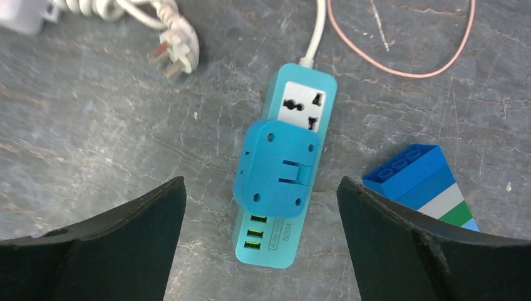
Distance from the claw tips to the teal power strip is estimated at 9.4 cm.
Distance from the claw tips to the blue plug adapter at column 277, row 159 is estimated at 3.5 cm.
